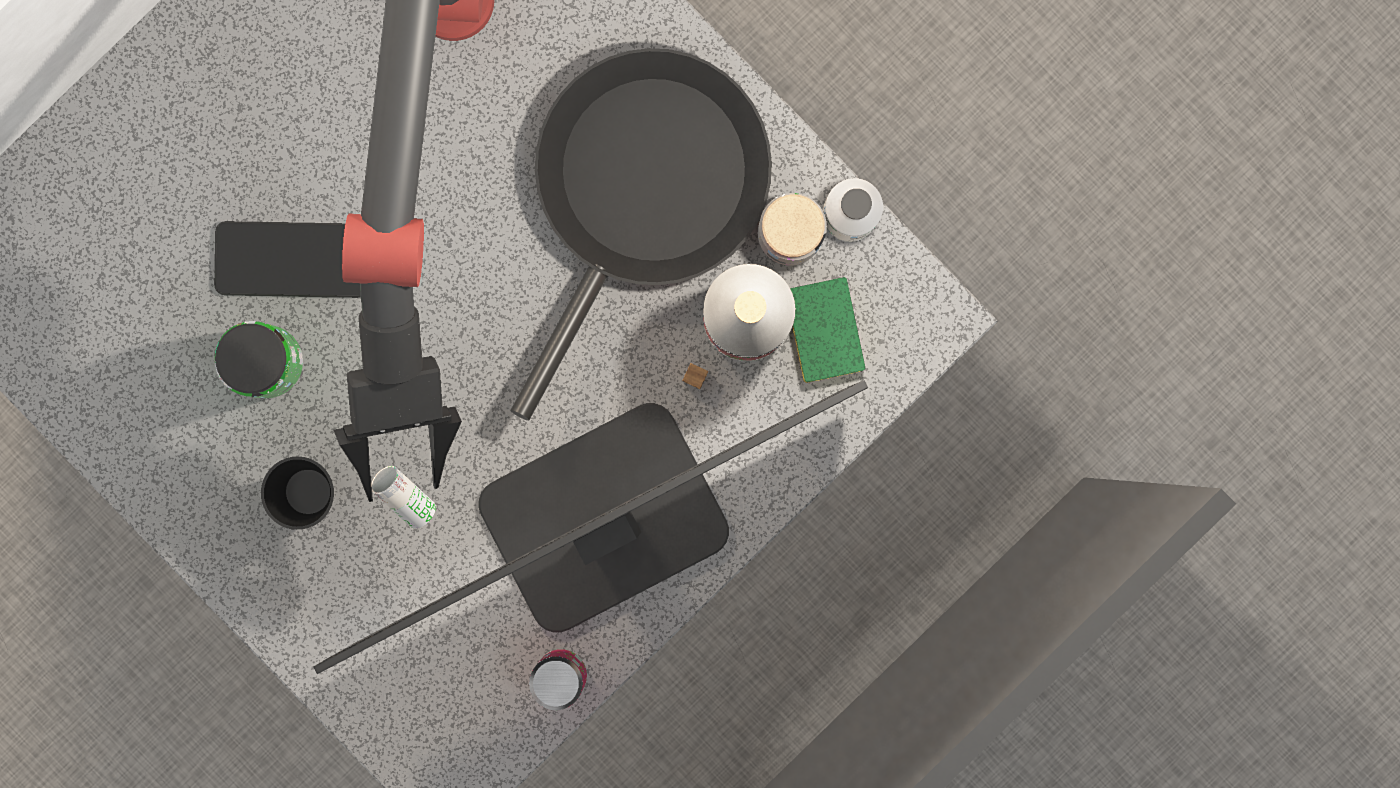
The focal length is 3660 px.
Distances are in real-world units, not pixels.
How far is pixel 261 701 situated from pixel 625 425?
1042 mm

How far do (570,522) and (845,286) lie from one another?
0.37m

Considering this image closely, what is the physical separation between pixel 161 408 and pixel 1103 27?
4.736 feet

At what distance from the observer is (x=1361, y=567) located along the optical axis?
15.049 feet

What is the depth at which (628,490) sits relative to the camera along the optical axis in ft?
12.22

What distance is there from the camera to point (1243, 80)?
4596 millimetres

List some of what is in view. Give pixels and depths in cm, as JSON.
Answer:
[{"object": "phone", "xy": [281, 260], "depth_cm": 373.1}, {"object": "pan", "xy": [646, 180], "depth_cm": 373.7}]

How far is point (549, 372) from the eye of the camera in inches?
144.62

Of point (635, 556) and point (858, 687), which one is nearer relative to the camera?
point (635, 556)

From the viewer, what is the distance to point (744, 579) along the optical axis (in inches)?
180.59

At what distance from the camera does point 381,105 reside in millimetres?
3339

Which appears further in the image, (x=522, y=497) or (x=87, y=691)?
(x=87, y=691)

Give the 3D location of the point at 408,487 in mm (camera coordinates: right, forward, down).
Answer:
(-281, 3526, 90)

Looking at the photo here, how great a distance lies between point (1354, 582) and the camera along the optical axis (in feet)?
15.05

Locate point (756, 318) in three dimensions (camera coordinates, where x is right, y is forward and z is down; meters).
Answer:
(0.053, 3.427, -0.071)

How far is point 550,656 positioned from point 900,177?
1185mm

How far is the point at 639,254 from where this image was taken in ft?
12.26
